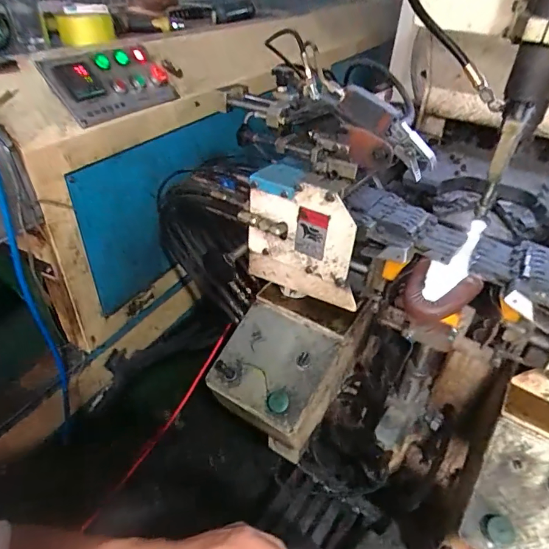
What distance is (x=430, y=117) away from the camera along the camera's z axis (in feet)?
3.298

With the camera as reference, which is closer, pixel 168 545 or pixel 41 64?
pixel 168 545

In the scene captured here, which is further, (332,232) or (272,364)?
(272,364)

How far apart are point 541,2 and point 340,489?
1214 mm

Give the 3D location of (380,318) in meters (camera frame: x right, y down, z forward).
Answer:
(0.265, 0.109, 1.032)

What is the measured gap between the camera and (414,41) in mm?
1858

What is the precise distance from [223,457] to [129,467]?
268mm

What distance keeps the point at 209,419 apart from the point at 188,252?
58.6 cm

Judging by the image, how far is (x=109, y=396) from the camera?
1075mm

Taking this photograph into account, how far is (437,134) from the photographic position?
3.390 ft

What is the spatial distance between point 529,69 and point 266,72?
83.6cm

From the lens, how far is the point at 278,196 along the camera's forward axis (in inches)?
26.94

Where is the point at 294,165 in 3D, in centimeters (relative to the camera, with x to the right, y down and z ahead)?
(3.5, -19.5, 73.9)

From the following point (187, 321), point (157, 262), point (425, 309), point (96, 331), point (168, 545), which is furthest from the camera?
point (187, 321)

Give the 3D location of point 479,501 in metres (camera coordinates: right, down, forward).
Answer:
(0.343, 0.380, 0.693)

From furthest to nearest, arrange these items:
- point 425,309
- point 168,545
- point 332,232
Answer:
point 332,232 > point 425,309 > point 168,545

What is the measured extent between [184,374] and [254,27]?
3.590 ft

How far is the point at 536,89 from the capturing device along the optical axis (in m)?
0.472

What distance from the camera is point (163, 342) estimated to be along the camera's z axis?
1.222 meters

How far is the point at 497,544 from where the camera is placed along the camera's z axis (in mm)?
654

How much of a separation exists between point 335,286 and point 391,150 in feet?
0.784

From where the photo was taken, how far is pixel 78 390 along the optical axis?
3.201 ft

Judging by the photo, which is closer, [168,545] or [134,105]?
[168,545]
